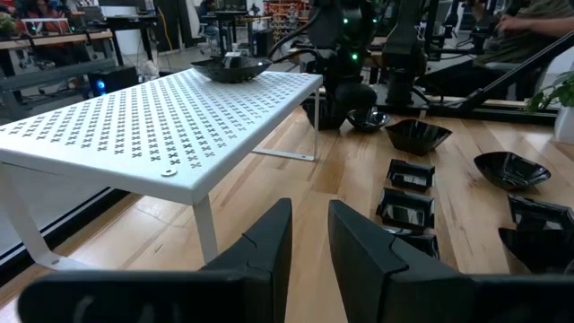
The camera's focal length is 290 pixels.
Query: If an object sitting exactly at the photo's centre swapped places with the glossy black plate at (508,170), which way would that object move, right or left?
Result: right
Query: Pushing the glossy black plate at (508,170) from its right side in the image, would it travel toward the edge or the middle of the photo?
Result: the middle
